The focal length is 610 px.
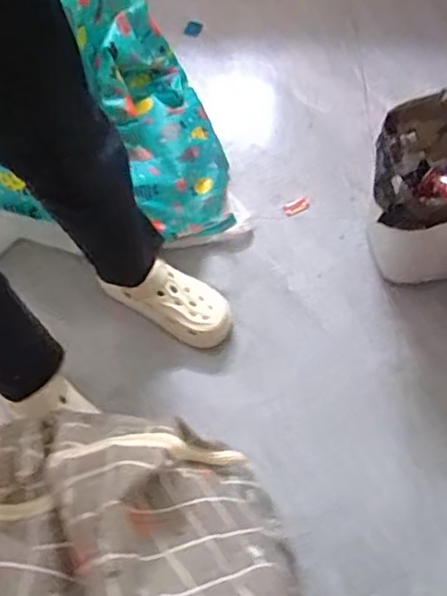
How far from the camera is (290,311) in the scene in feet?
3.63

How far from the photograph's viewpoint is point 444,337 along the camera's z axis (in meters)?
1.06

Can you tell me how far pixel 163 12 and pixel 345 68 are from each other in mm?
471

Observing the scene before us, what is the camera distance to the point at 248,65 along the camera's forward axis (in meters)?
1.50

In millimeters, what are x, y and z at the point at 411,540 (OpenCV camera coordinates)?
(287, 372, 911)

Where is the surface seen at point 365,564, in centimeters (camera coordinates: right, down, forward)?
(21.6, 40.5, 90.9)

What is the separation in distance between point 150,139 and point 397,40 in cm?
74.4

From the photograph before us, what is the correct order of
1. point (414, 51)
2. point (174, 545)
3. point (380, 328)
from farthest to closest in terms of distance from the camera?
1. point (414, 51)
2. point (380, 328)
3. point (174, 545)

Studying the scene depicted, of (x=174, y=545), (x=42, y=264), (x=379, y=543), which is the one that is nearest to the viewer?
(x=174, y=545)

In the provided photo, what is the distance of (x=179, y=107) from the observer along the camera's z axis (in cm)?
121.6

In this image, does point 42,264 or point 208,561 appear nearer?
point 208,561

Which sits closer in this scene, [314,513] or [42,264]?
[314,513]

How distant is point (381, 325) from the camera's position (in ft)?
3.55

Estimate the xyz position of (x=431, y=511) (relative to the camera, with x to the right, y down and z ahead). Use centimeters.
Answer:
(32.3, 33.2, 92.3)

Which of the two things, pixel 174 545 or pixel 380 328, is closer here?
pixel 174 545

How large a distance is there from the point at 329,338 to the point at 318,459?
0.22 meters

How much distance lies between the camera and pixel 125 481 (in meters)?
0.52

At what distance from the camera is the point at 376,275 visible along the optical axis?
3.719ft

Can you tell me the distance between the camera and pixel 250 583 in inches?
21.04

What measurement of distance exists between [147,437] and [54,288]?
803 mm

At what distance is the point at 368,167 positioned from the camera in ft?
4.12

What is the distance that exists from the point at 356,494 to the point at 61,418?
51.2 cm

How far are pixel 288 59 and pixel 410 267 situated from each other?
64.6 centimetres
